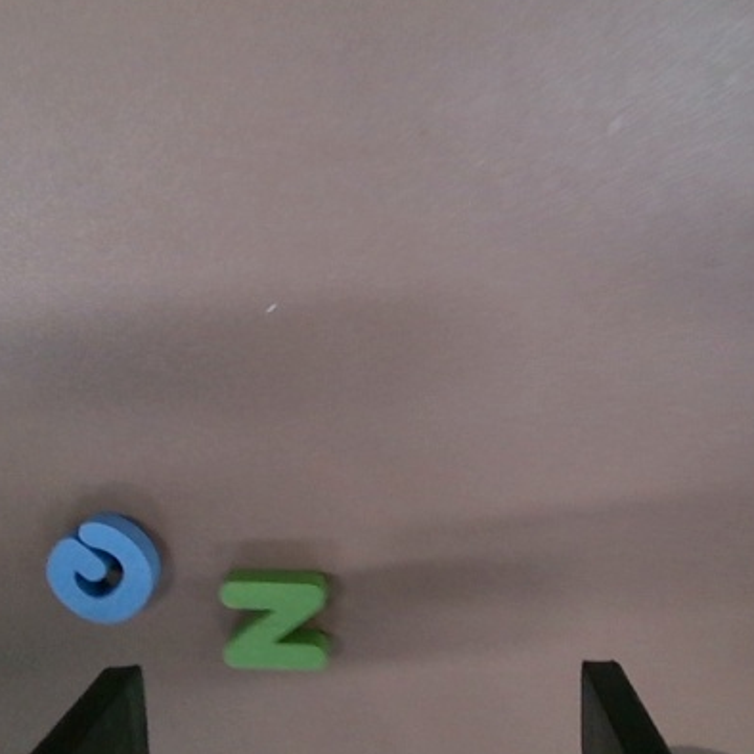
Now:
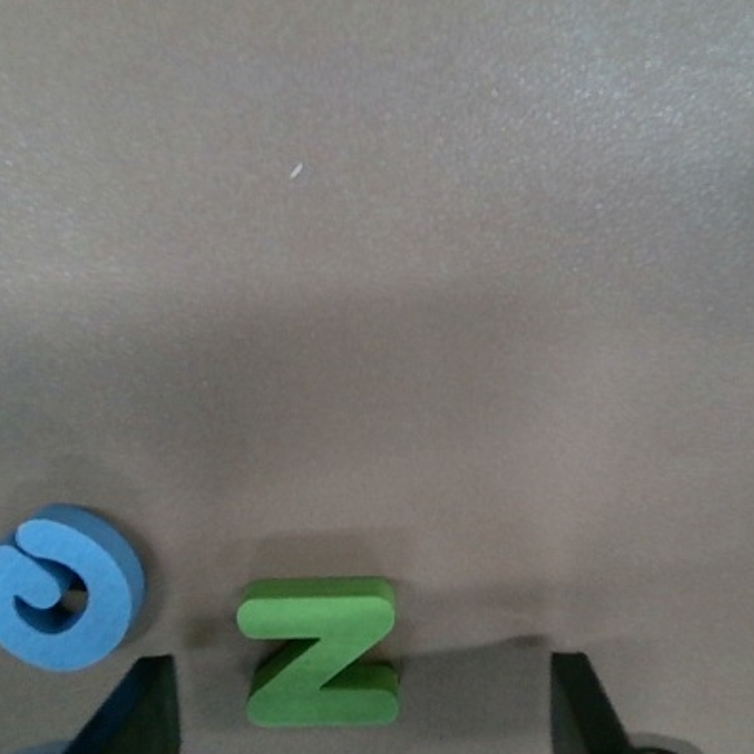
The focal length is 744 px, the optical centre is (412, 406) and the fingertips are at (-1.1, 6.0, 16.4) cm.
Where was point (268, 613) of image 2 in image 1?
[240, 592]
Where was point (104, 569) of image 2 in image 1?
[134, 557]
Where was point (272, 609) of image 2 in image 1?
[243, 589]
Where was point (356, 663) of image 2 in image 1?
[299, 627]
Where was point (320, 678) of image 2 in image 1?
[273, 636]
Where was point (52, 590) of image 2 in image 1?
[100, 569]
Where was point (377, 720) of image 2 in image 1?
[311, 667]
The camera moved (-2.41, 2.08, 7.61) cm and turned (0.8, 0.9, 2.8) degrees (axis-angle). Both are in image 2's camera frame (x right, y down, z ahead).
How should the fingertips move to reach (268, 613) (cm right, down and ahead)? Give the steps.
Same point in image 1: (240, 592)
Lens distortion: small
Without the rotation = (240, 592) rotated by (-0.8, -0.9, -2.8) degrees = (237, 612)
Shift in x = 237 - 268 = -31 px
Pixels from centre = 237 - 412 = -175 px
Depth = (focal length * move right - pixels from centre * move ahead) / shift = (744 * (-2.41) - (-175) * 7.61) / (-31) = (-1793.04 - (-1331.75)) / (-31) = -461.29 / (-31) = 14.9 cm
Right of the camera = (x - centre x) * depth / focal length = (268 - 412) * 14.9 / 744 = -2.9 cm
Down from the camera = (y - centre y) * depth / focal length = (613 - 406) * 14.9 / 744 = 4.1 cm
From the fingertips = (right, down, depth) - fingertips = (-2.9, 4.1, 14.9) - (-1.1, 6.0, 16.4) = (-1.8, -1.9, -1.5) cm
Would closing now pinch that exact spot? no
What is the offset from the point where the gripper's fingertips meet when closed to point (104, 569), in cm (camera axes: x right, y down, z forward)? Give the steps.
Same point in image 1: (134, 557)
Lens distortion: small
Without the rotation = (134, 557) rotated by (-0.8, -0.9, -2.8) degrees = (128, 583)
Shift in x = 128 - 104 = 24 px
Pixels from centre = 128 - 412 = -284 px
Depth = (focal length * move right - pixels from centre * move ahead) / shift = (744 * (-2.41) - (-284) * 7.61) / 24 = (-1793.04 - (-2161.24)) / 24 = 368.2 / 24 = 15.3 cm
Right of the camera = (x - centre x) * depth / focal length = (104 - 412) * 15.3 / 744 = -6.3 cm
Down from the camera = (y - centre y) * depth / focal length = (569 - 406) * 15.3 / 744 = 3.4 cm
From the fingertips = (right, down, depth) - fingertips = (-6.3, 3.4, 15.3) - (-1.1, 6.0, 16.4) = (-5.2, -2.6, -1.1) cm
Would closing now pinch that exact spot? no
